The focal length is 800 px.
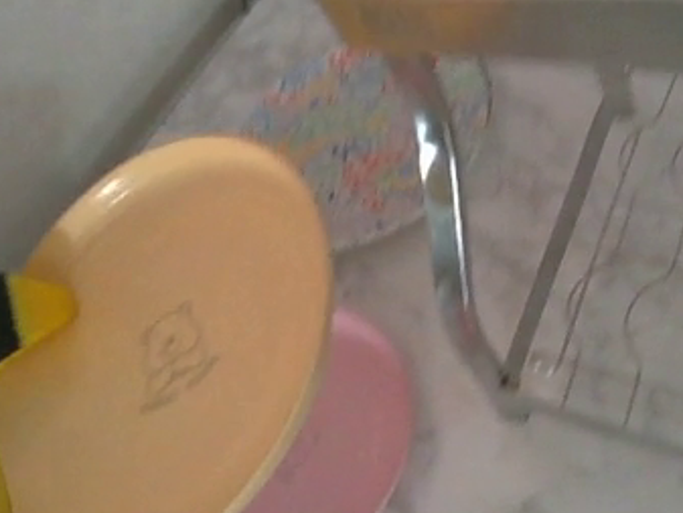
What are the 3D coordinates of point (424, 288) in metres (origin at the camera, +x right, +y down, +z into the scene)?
(0.065, 0.024, 0.623)

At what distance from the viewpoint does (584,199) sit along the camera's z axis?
598 mm

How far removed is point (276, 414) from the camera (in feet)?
1.028

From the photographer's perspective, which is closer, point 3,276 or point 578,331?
point 3,276

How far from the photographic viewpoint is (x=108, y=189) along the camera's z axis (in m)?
0.412

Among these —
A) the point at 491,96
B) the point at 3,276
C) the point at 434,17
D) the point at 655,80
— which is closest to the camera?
the point at 434,17

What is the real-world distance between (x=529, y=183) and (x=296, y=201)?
337 mm

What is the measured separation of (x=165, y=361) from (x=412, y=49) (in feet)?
0.615

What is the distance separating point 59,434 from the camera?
379 millimetres

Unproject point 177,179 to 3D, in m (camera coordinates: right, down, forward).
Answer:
(-0.082, -0.039, 0.400)

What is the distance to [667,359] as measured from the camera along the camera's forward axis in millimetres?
513

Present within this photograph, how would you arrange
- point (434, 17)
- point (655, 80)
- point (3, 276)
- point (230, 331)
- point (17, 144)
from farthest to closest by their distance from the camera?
point (17, 144) → point (655, 80) → point (3, 276) → point (230, 331) → point (434, 17)

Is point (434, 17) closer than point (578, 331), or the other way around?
point (434, 17)

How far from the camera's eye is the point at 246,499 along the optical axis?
0.305m

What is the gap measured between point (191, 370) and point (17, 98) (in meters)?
0.587

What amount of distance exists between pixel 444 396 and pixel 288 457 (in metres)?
0.119

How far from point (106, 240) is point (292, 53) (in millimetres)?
490

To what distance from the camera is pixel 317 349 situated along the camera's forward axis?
0.310 meters

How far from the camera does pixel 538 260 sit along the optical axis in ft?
1.943

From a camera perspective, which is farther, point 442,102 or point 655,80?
point 655,80

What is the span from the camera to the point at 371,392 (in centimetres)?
57.9

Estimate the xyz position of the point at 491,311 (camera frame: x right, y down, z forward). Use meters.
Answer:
(0.110, 0.039, 0.587)

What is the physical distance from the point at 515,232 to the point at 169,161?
0.309 metres
